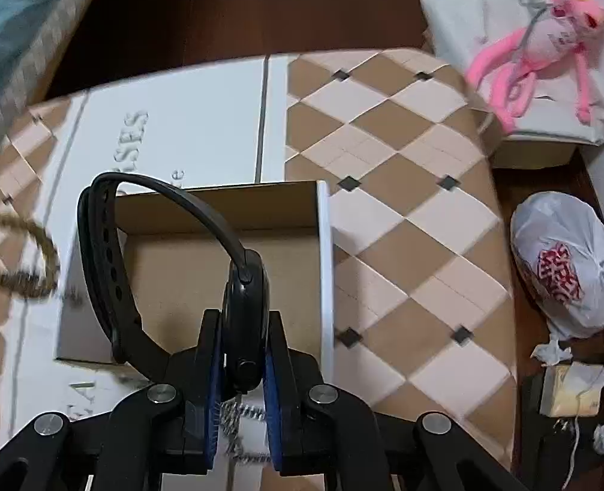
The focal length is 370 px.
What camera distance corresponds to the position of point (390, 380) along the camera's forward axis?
245 mm

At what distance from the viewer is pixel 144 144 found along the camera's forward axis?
13.17 inches

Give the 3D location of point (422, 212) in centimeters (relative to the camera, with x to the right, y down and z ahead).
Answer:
(9.6, -2.5, 28.2)

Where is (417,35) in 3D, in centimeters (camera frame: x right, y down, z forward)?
(36.9, -60.9, 93.6)

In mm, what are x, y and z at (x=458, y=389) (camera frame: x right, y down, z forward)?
(116, 103, 236)

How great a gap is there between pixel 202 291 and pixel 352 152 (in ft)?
0.553

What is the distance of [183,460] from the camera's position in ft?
0.214

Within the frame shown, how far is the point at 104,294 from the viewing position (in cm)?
12.4

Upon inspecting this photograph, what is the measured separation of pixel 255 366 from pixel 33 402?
0.298 meters

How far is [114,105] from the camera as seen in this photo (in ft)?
1.180

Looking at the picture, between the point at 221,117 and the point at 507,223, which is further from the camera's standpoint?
the point at 507,223

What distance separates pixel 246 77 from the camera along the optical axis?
34.8 centimetres

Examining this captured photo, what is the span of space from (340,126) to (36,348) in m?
0.351

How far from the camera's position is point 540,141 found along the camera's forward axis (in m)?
0.594

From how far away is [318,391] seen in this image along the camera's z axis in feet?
0.279

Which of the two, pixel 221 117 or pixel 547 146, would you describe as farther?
pixel 547 146

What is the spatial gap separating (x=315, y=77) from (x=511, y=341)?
0.293 meters

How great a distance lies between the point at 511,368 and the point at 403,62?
0.295 meters

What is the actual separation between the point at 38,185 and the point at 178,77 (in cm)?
20.4

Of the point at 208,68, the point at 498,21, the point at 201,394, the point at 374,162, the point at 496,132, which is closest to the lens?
the point at 201,394

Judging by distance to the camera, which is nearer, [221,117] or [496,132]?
[221,117]

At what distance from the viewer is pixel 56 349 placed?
199 millimetres

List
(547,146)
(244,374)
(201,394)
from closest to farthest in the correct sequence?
(201,394)
(244,374)
(547,146)
